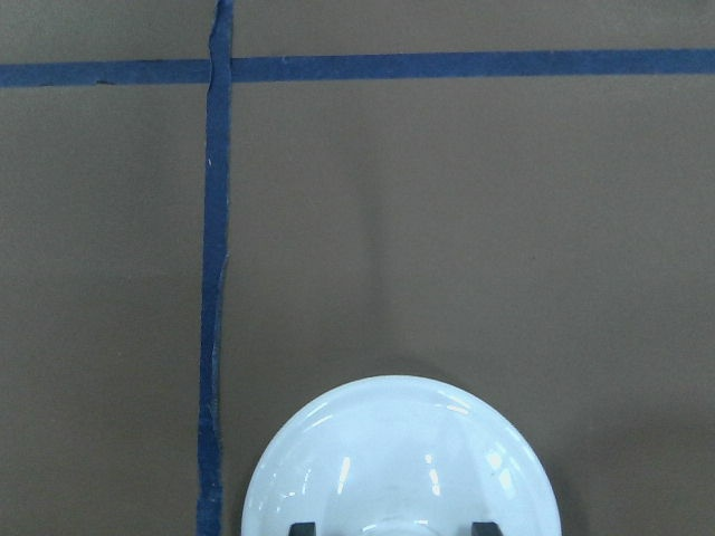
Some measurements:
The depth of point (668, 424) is 19 centimetres.
